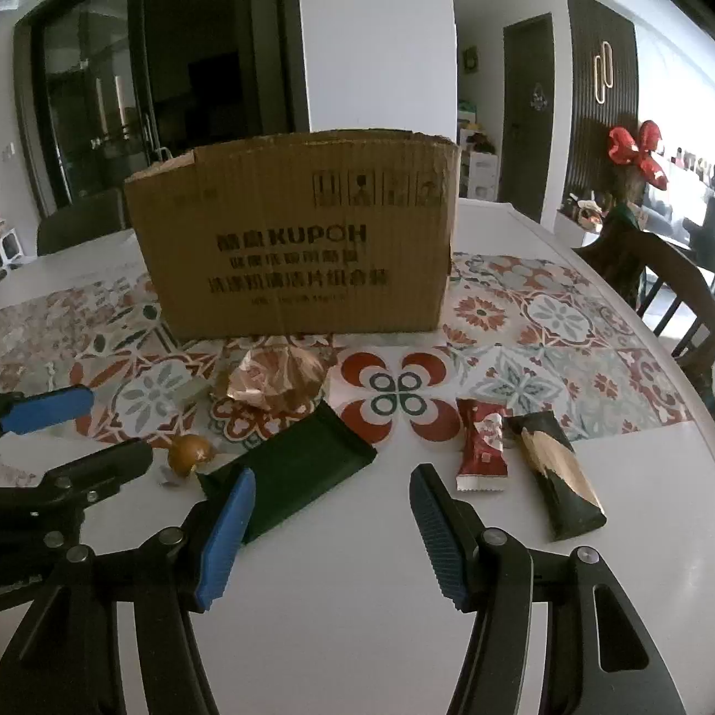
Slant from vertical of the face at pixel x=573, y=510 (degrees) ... 84°
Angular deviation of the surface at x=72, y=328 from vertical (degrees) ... 90°
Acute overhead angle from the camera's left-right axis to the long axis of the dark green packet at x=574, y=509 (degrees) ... 75°
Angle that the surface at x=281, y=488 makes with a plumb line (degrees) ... 89°
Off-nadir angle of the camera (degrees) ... 49°
